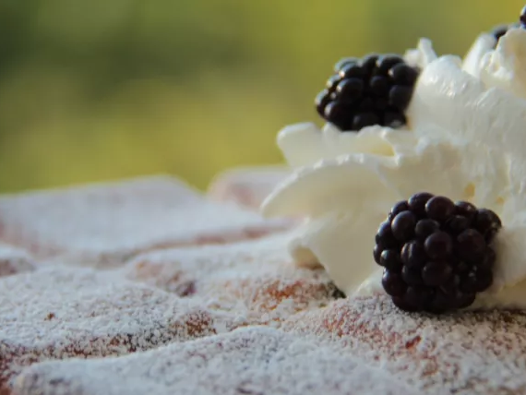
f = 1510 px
Operator: Looking at the blackberry on whipped cream at (436, 253), how wide is it (centimeters)? Digits only.
Robot: 2.1
